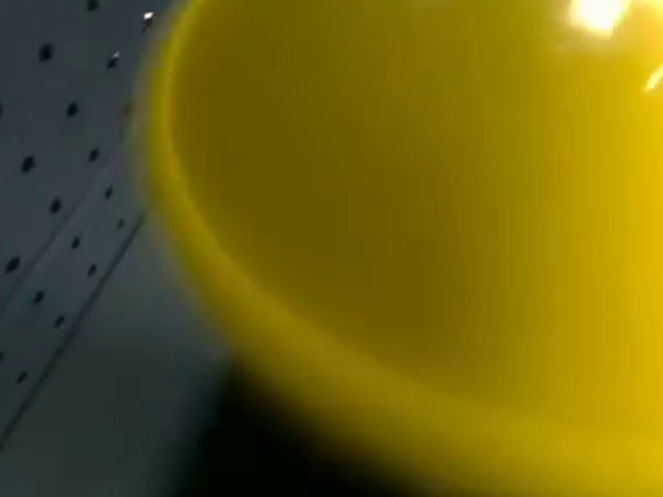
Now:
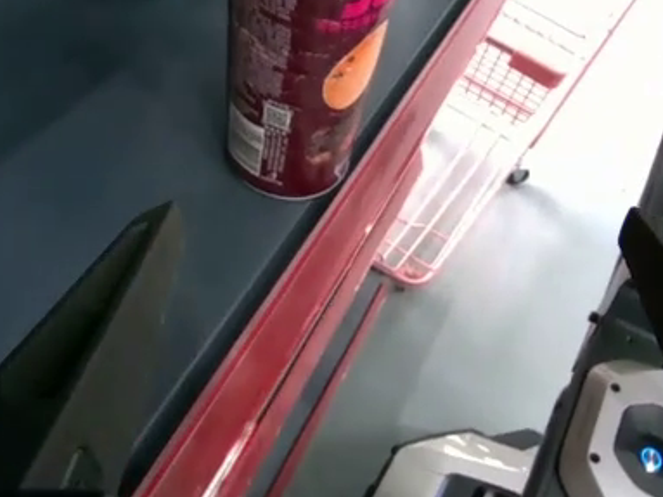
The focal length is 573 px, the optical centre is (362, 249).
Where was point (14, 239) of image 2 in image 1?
out of view
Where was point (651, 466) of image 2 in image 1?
out of view
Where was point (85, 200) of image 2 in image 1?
out of view
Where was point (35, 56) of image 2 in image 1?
out of view
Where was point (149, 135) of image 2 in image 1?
out of view
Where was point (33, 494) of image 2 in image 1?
on the gripper
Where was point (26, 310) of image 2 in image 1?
out of view
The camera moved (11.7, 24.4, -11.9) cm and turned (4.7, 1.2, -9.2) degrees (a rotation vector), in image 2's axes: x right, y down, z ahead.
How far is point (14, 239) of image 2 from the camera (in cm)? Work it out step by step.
Match in image 1: out of view, so can't triangulate
Depth by eye ≈ 24.8 cm
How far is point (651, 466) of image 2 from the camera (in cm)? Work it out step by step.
Match in image 1: out of view, so can't triangulate
Depth by eye ≈ 40.4 cm
